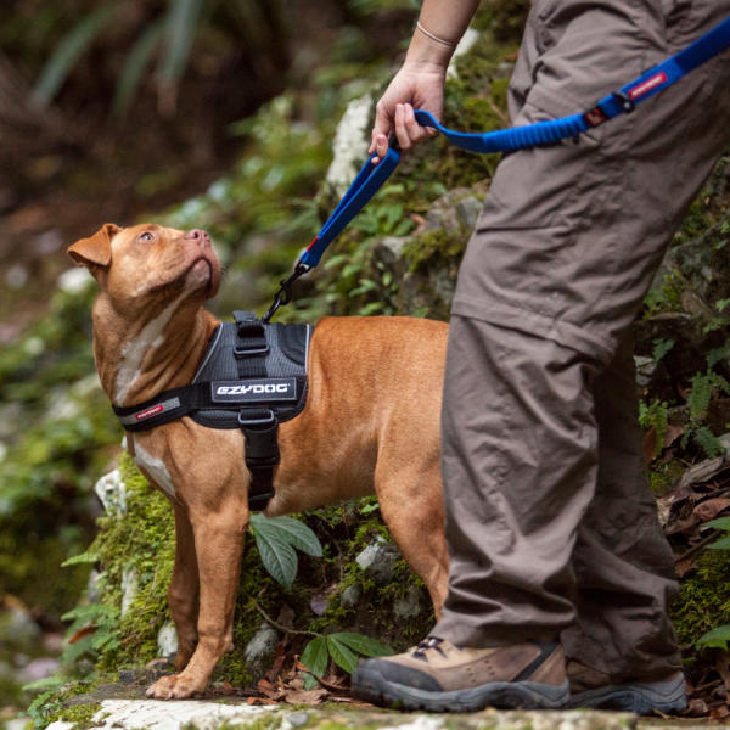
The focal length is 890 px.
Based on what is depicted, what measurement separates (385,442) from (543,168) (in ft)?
3.81

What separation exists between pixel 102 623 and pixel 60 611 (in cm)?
242

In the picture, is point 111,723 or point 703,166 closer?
point 703,166

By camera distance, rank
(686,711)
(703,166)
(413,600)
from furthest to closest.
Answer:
(413,600), (686,711), (703,166)

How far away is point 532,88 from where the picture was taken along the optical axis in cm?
249

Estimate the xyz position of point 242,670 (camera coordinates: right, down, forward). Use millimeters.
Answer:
(-514, 1287, 3742)

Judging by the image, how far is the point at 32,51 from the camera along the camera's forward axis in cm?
1324

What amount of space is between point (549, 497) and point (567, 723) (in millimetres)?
541

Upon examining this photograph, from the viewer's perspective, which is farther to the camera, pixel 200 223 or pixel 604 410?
pixel 200 223

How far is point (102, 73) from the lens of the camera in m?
13.0

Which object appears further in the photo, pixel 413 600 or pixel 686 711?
pixel 413 600

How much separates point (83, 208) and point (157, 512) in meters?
8.60

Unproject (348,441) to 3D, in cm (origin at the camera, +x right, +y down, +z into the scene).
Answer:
(-6, 28, 326)

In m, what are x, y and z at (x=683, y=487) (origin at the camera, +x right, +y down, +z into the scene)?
(1.32, 0.51, 3.69)

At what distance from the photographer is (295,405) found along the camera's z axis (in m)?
3.30

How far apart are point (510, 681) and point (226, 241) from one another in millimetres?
5660

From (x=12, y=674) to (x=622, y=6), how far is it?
5.31 metres

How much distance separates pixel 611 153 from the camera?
2295 millimetres

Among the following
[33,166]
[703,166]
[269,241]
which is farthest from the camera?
[33,166]

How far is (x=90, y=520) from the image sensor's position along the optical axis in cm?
668

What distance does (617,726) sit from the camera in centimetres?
203

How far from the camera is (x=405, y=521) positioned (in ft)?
9.82

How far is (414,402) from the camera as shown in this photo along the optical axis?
10.1ft
